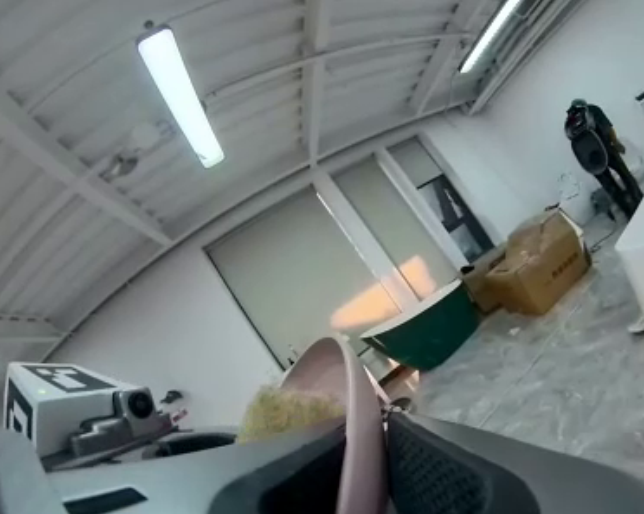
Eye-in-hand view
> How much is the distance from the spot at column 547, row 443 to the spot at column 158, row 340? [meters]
It comes to 3.657m.
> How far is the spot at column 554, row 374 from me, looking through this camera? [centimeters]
Looks like 102.2cm.
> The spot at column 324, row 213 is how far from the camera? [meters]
The depth is 3.477m.
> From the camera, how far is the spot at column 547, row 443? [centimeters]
69.8cm or so.
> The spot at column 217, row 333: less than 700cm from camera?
Yes
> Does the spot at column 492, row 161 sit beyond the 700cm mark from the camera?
No
